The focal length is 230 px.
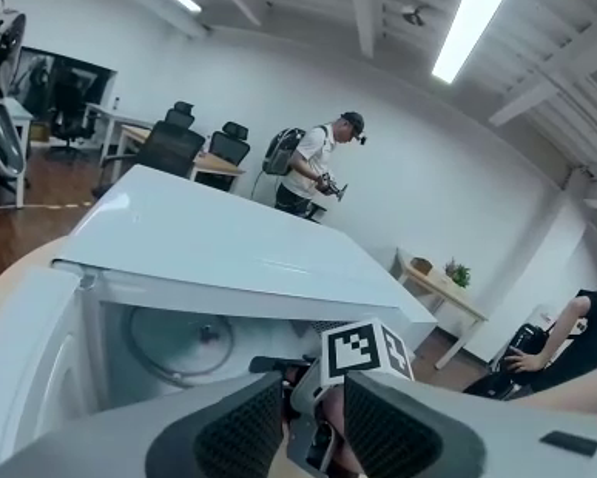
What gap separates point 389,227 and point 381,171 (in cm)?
69.4

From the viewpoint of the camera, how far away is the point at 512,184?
7.192ft

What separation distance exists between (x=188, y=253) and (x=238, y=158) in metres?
2.89

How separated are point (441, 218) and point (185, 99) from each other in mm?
4097

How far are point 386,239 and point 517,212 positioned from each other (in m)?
1.75

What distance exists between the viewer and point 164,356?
11.61 inches

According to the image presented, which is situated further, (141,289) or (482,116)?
(482,116)

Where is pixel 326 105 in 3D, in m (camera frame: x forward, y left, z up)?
(2.740, -0.333, 1.687)

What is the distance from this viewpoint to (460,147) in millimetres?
2336

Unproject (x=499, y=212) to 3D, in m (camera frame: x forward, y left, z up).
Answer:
(2.315, -2.452, 0.382)

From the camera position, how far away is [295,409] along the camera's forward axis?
204 mm

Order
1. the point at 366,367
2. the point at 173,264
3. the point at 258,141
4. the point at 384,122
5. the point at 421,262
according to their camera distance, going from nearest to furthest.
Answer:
the point at 173,264, the point at 366,367, the point at 421,262, the point at 384,122, the point at 258,141

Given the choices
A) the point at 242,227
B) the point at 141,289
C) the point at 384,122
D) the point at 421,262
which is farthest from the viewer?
the point at 384,122

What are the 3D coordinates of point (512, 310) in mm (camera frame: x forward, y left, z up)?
(2262, -2792, -888)

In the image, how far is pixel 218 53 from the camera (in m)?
2.99

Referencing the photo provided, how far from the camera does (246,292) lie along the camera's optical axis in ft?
0.59

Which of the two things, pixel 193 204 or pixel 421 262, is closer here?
pixel 193 204

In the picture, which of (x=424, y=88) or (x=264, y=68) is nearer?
(x=424, y=88)

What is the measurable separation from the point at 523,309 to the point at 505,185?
1.64m

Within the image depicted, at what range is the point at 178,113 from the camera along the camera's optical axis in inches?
112.34

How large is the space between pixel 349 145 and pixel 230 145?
1450 mm

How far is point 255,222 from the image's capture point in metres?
0.33

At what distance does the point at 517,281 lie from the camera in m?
2.19
